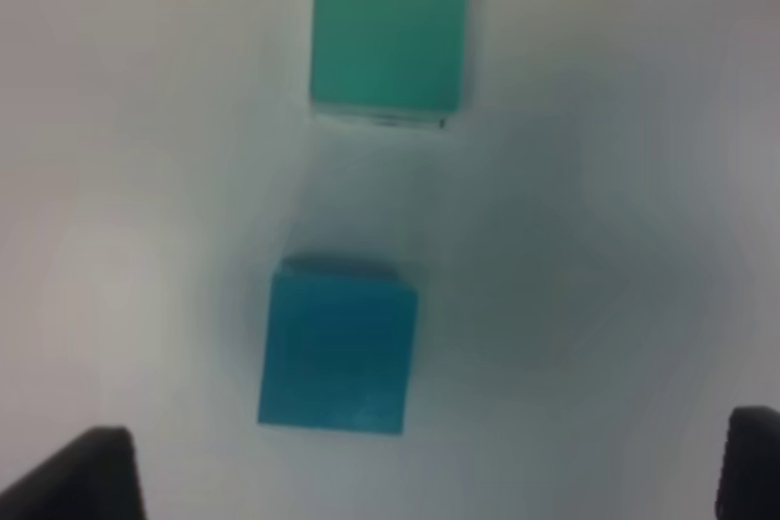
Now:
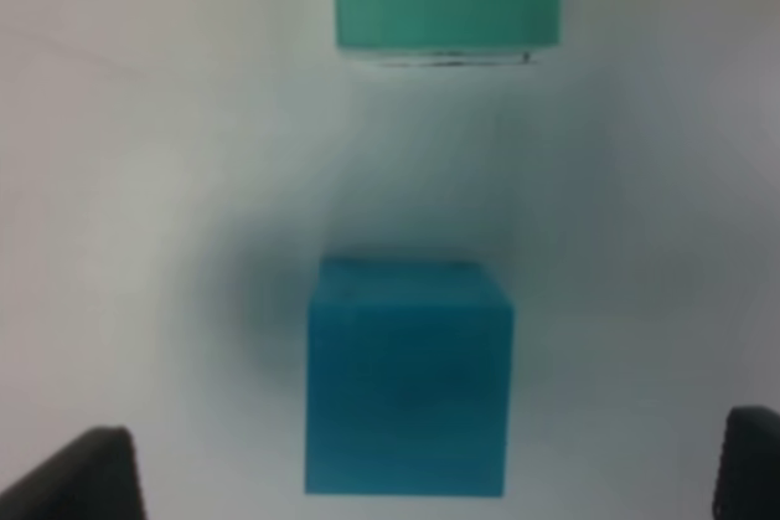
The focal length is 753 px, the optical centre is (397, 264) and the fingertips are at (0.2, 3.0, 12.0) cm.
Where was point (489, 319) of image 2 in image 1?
[398, 300]
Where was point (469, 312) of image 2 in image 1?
[386, 292]
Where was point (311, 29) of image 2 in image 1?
[292, 91]
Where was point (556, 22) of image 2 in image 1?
[456, 95]
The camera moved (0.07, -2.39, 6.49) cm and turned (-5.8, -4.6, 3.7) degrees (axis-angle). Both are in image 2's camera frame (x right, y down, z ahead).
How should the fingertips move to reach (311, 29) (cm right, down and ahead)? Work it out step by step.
In image 1: (292, 91)
Lens distortion: small
Corrected for the turn = (292, 91) rotated by (5.8, 4.6, -3.7) degrees = (337, 16)
Parallax in x = 337 - 311 = 26 px
Pixels from centre = 337 - 397 = -60 px
Depth = (focal length * move right - pixels from centre * move ahead) / parallax = (753 * 0.07 - (-60) * 6.49) / 26 = (52.71 - (-389.4)) / 26 = 442.11 / 26 = 17.0 cm
Right of the camera = (x - centre x) * depth / focal length = (311 - 397) * 17.0 / 753 = -1.9 cm
Down from the camera = (y - centre y) * depth / focal length = (29 - 264) * 17.0 / 753 = -5.3 cm
Offset = (right, down, depth) - fingertips = (-1.9, -5.3, 17.0) - (0.2, 3.0, 12.0) = (-2.1, -8.3, 5.0) cm
Is that point where the fingertips would close? no
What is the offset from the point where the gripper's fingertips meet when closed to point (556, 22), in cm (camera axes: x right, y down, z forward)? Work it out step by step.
In image 1: (456, 95)
Lens distortion: small
Corrected for the turn = (456, 95) rotated by (5.8, 4.6, -3.7) degrees = (506, 5)
Parallax in x = 506 - 556 = -50 px
Pixels from centre = 506 - 397 = 109 px
Depth = (focal length * move right - pixels from centre * move ahead) / parallax = (753 * 0.07 - 109 * 6.49) / (-50) = (52.71 - 707.41) / (-50) = -654.7 / (-50) = 13.1 cm
Right of the camera = (x - centre x) * depth / focal length = (556 - 397) * 13.1 / 753 = 2.8 cm
Down from the camera = (y - centre y) * depth / focal length = (22 - 264) * 13.1 / 753 = -4.2 cm
Offset = (right, down, depth) - fingertips = (2.8, -4.2, 13.1) - (0.2, 3.0, 12.0) = (2.6, -7.2, 1.1) cm
Is that point where the fingertips would close? no
